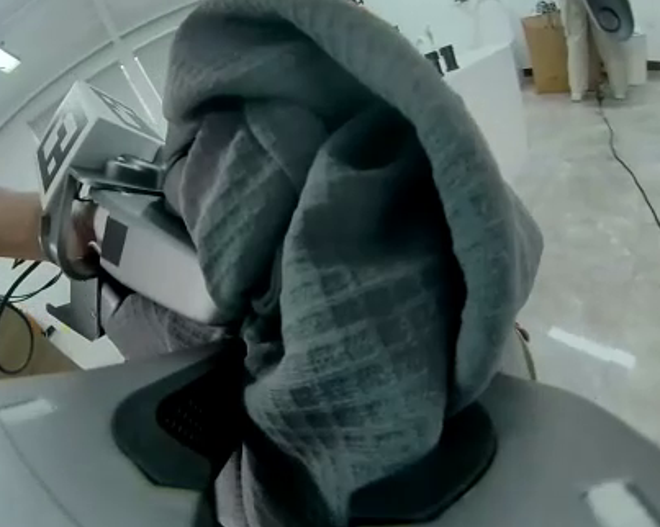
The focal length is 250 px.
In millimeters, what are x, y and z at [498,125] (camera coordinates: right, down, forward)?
(678, -512, 777)

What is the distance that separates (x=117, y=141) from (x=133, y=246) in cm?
7.6

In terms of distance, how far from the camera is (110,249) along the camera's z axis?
9.1 centimetres

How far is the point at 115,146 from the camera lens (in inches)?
4.05

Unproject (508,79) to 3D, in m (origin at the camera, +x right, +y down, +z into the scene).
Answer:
(0.774, -0.726, 0.737)

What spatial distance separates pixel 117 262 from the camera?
0.091 meters

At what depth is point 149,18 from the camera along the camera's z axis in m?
1.659

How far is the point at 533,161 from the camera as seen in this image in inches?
37.49

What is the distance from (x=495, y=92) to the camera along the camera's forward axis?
0.712 meters

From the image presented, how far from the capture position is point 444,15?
1.830m

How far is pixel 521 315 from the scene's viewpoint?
588mm

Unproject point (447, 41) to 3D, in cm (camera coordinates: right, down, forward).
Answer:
(148.2, -253.4, 207.2)

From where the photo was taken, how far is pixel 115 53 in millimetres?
1744
